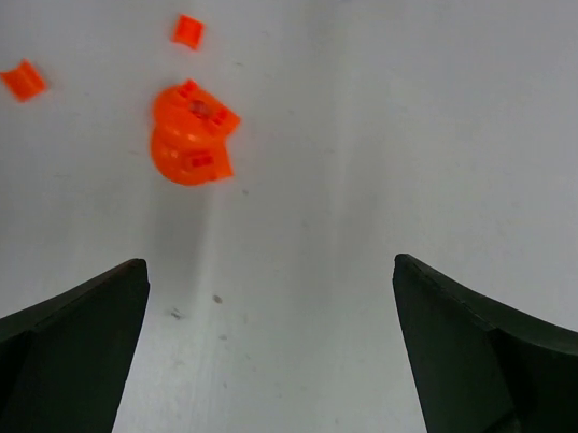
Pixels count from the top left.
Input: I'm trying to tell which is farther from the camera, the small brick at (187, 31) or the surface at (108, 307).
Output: My answer is the small brick at (187, 31).
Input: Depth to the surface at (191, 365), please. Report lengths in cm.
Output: It's 25.6 centimeters away.
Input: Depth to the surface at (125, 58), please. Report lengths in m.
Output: It's about 0.248 meters away.
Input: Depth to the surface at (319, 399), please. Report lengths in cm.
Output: Somewhere near 29.4 centimeters.
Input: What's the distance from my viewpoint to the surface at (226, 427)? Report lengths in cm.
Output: It's about 26.4 centimeters away.
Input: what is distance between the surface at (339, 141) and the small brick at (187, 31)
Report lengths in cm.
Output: They're about 12.7 centimeters apart.
